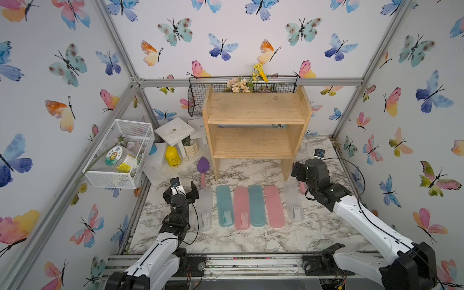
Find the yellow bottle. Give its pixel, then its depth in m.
(172, 156), 0.994 m
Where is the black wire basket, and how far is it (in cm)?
(195, 94), 98.6 cm
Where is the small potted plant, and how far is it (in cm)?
(190, 146), 106.7 cm
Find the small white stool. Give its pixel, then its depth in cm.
(173, 132), 94.2 cm
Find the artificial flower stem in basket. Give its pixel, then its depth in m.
(128, 144), 0.768 m
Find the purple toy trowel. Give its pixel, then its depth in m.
(203, 166), 1.088 m
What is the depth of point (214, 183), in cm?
101.1
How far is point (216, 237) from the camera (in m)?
0.83
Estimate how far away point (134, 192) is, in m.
0.98
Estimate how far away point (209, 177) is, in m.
1.03
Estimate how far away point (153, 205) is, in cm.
92.9
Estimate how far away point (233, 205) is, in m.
0.93
